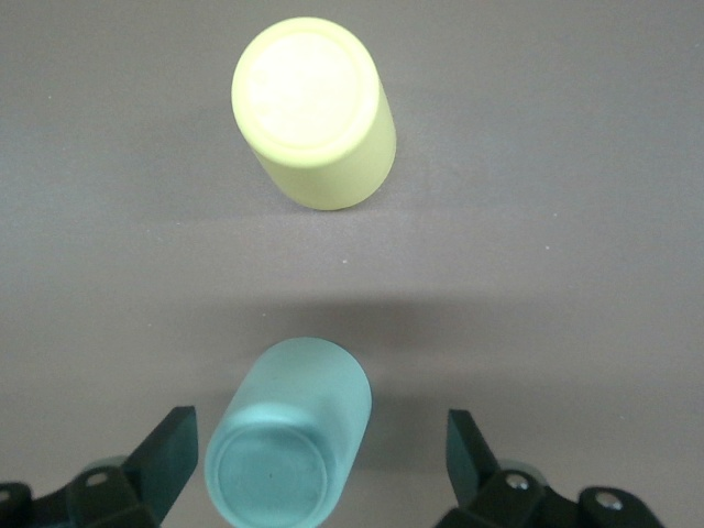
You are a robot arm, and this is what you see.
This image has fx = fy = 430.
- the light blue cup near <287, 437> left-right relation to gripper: left
